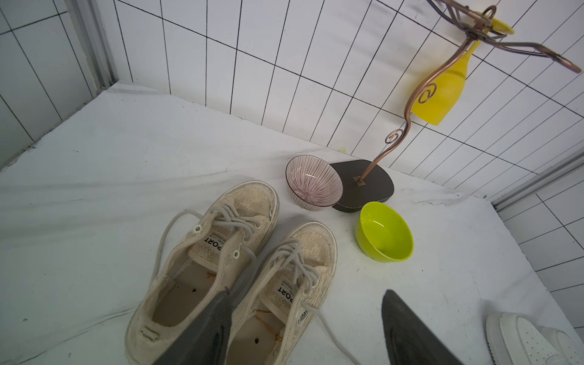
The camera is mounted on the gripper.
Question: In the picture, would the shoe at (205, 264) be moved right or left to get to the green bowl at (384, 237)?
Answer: right

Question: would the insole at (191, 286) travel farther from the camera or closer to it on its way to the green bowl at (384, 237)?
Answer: farther

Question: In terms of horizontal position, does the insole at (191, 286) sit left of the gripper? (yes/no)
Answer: Yes.

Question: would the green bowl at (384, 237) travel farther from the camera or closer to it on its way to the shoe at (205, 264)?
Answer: closer

